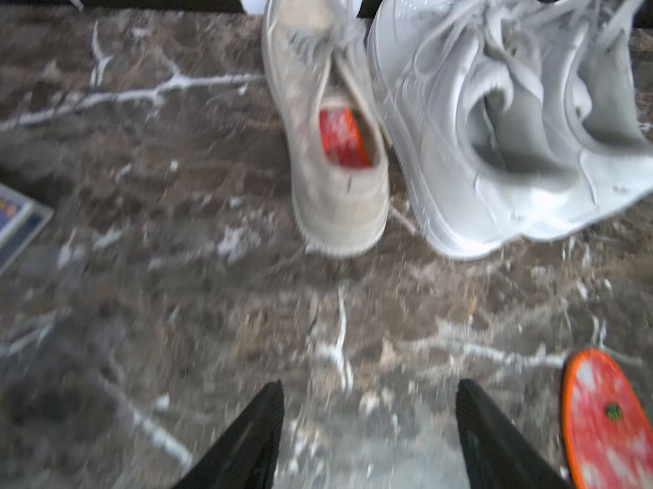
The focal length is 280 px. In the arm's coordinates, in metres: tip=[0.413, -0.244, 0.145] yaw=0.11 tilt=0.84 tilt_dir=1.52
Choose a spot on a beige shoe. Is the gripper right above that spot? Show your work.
Beige shoe: pixel (341, 203)
Going straight down, the gripper lands at: (336, 367)
Gap right in the image ≈ -0.006 m
Gap up in the image ≈ 0.094 m
Image right, in the arm's axes = (cos(yaw), sin(yaw)) = (cos(0.11), sin(0.11)) = (0.994, 0.110)
Image up, in the arm's axes = (-sin(yaw), cos(yaw)) = (-0.110, 0.994)
Move = gap right * image right + gap up * image up = -0.006 * (0.994, 0.110) + 0.094 * (-0.110, 0.994) = (-0.016, 0.093) m
Target = tip + move = (0.413, -0.244) + (-0.016, 0.093) = (0.397, -0.151) m
Distance to move = sqrt((-0.016)^2 + 0.093^2) = 0.094 m
Lined up (within 0.02 m)? 0.094 >= 0.02, so no
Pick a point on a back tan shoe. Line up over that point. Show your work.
Back tan shoe: pixel (341, 168)
Going straight down, the gripper lands at: (336, 367)
Gap right in the image ≈ -0.007 m
Gap up in the image ≈ 0.108 m
Image right, in the arm's axes = (cos(yaw), sin(yaw)) = (cos(0.11), sin(0.11)) = (0.994, 0.110)
Image up, in the arm's axes = (-sin(yaw), cos(yaw)) = (-0.110, 0.994)
Move = gap right * image right + gap up * image up = -0.007 * (0.994, 0.110) + 0.108 * (-0.110, 0.994) = (-0.019, 0.107) m
Target = tip + move = (0.413, -0.244) + (-0.019, 0.107) = (0.394, -0.137) m
Distance to move = sqrt((-0.019)^2 + 0.107^2) = 0.109 m
Already lined up (within 0.02 m)? 0.109 >= 0.02, so no
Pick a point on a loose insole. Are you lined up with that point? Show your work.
Loose insole: pixel (607, 423)
Going straight down, the gripper lands at: (336, 367)
Gap right in the image ≈ 0.223 m
Gap up in the image ≈ -0.043 m
Image right, in the arm's axes = (cos(yaw), sin(yaw)) = (cos(0.11), sin(0.11)) = (0.994, 0.110)
Image up, in the arm's axes = (-sin(yaw), cos(yaw)) = (-0.110, 0.994)
Move = gap right * image right + gap up * image up = 0.223 * (0.994, 0.110) + (-0.043) * (-0.110, 0.994) = (0.226, -0.018) m
Target = tip + move = (0.413, -0.244) + (0.226, -0.018) = (0.639, -0.262) m
Distance to move = sqrt(0.226^2 + (-0.018)^2) = 0.227 m
Lined up (within 0.02 m)? 0.227 >= 0.02, so no
